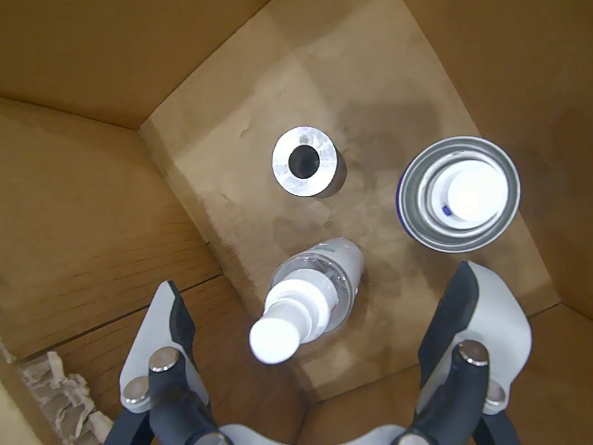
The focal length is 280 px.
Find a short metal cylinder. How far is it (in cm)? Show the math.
Pixel: (308, 166)
Edges: (278, 183), (335, 147)
Size in pixels = √((335 − 278)² + (183 − 147)²) = 67 px
Actual size ≈ 3.9 cm
Depth = focal length × actual size ÷ size in pixels = 280 × 3.9 ÷ 67 = 16.3 cm
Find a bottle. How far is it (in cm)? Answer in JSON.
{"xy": [313, 288], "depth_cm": 10.7}
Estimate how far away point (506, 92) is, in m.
0.12
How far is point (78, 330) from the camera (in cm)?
12.6
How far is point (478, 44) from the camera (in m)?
0.12
